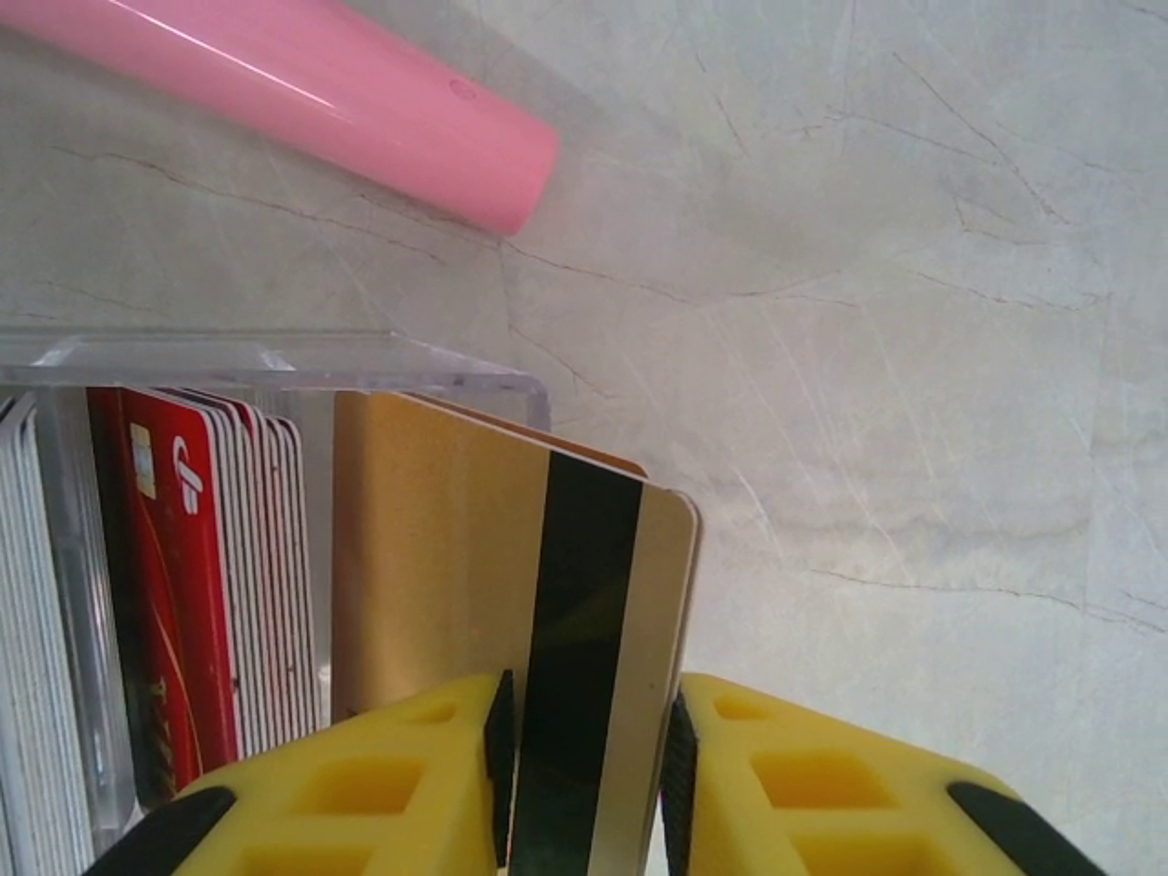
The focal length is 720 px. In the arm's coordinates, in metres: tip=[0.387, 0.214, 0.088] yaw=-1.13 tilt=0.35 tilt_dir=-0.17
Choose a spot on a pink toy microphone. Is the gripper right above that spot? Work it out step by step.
Pink toy microphone: at (302, 72)
Going straight down, the gripper lands at: (586, 711)
Gap right in the image ≈ -0.037 m
Gap up in the image ≈ 0.090 m
Image right, in the arm's axes = (cos(yaw), sin(yaw)) = (cos(-1.13), sin(-1.13)) = (0.427, -0.904)
Image up, in the arm's axes = (-sin(yaw), cos(yaw)) = (0.904, 0.427)
Move = gap right × image right + gap up × image up = -0.037 × (0.427, -0.904) + 0.090 × (0.904, 0.427) = (0.066, 0.072) m
New position = tip + move = (0.387, 0.214) + (0.066, 0.072) = (0.453, 0.286) m
Length of the move = √(0.066² + 0.072²) = 0.098 m
Lined up (within 0.02 m)? 0.098 ≥ 0.02, so no
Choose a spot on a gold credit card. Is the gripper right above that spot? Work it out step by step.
Gold credit card: at (500, 546)
Going straight down, the gripper lands at: (586, 711)
Gap right in the image ≈ -0.011 m
Gap up in the image ≈ 0.022 m
Image right, in the arm's axes = (cos(yaw), sin(yaw)) = (cos(-1.13), sin(-1.13)) = (0.427, -0.904)
Image up, in the arm's axes = (-sin(yaw), cos(yaw)) = (0.904, 0.427)
Move = gap right × image right + gap up × image up = -0.011 × (0.427, -0.904) + 0.022 × (0.904, 0.427) = (0.015, 0.019) m
New position = tip + move = (0.387, 0.214) + (0.015, 0.019) = (0.402, 0.233) m
Length of the move = √(0.015² + 0.019²) = 0.024 m
Lined up (within 0.02 m)? 0.024 ≥ 0.02, so no
